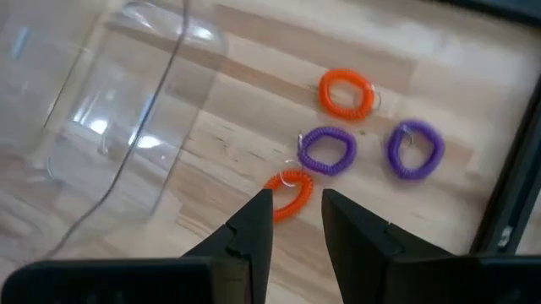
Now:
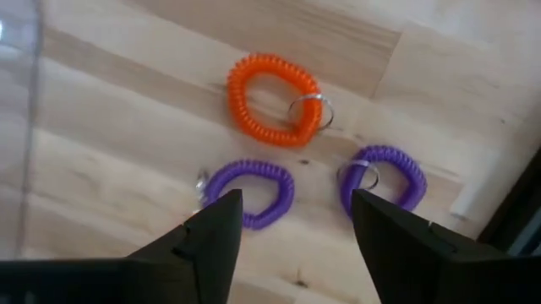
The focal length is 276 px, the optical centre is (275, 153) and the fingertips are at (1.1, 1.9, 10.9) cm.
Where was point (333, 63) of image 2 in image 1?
[380, 74]
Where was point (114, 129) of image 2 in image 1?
[247, 110]
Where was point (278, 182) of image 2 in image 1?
[346, 143]
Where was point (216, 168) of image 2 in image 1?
[307, 135]
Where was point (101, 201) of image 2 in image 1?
[227, 157]
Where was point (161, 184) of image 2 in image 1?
[270, 145]
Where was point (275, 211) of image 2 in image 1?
[344, 163]
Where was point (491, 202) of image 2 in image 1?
[497, 162]
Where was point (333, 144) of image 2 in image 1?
[381, 120]
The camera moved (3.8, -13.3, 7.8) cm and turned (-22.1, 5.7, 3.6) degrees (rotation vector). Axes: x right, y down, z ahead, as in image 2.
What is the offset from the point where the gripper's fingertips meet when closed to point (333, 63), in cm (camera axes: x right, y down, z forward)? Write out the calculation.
Match in image 1: (380, 74)
Lens distortion: small
With the camera's turn undone = (380, 74) rotated by (22.1, -5.7, -3.6) degrees = (359, -65)
Shift in y = -65 - 63 = -128 px
Pixels from centre = -65 - 153 = -218 px
Depth = (focal length * move down - pixels from centre * move ahead) / shift = (276 * (-13.3) - (-218) * 7.8) / (-128) = (-3670.8 - (-1700.4)) / (-128) = -1970.4 / (-128) = 15.4 cm
Right of the camera = (x - centre x) * depth / focal length = (333 - 275) * 15.4 / 276 = 3.2 cm
Down from the camera = (y - centre y) * depth / focal length = (63 - 153) * 15.4 / 276 = -5.0 cm
Offset = (right, down, depth) - fingertips = (3.2, -5.0, 15.4) - (1.1, 1.9, 10.9) = (2.1, -6.9, 4.5) cm
If I closed now, would that point be between the fingertips? no
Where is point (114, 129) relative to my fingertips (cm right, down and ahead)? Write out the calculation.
Match in image 1: (247, 110)
Lens distortion: small
With the camera's turn undone = (247, 110) rotated by (22.1, -5.7, -3.6) degrees = (205, -11)
Shift in y = -11 - 129 = -140 px
Pixels from centre = -11 - 153 = -164 px
Depth = (focal length * move down - pixels from centre * move ahead) / shift = (276 * (-13.3) - (-164) * 7.8) / (-140) = (-3670.8 - (-1279.2)) / (-140) = -2391.6 / (-140) = 17.1 cm
Right of the camera = (x - centre x) * depth / focal length = (114 - 275) * 17.1 / 276 = -10.0 cm
Down from the camera = (y - centre y) * depth / focal length = (129 - 153) * 17.1 / 276 = -1.5 cm
Offset = (right, down, depth) - fingertips = (-10.0, -1.5, 17.1) - (1.1, 1.9, 10.9) = (-11.1, -3.4, 6.2) cm
If I closed now, would that point be between the fingertips? no
